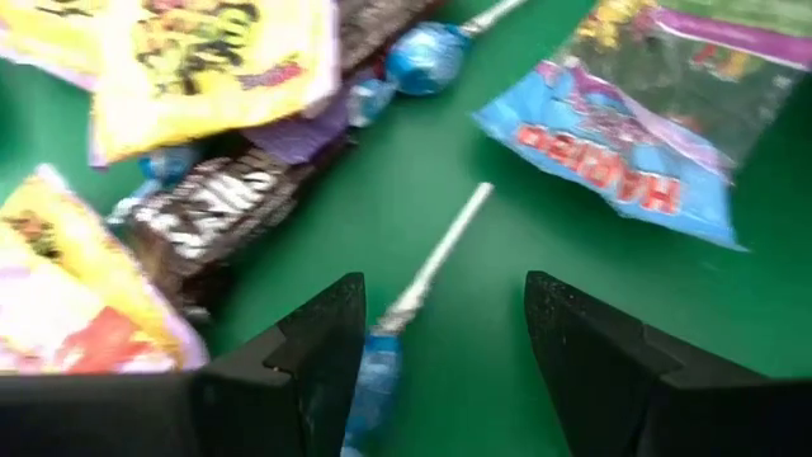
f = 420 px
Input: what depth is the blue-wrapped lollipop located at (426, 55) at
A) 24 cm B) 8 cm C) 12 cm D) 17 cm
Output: C) 12 cm
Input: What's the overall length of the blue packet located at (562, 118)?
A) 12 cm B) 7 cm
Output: B) 7 cm
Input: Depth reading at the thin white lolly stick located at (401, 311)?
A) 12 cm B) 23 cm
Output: A) 12 cm
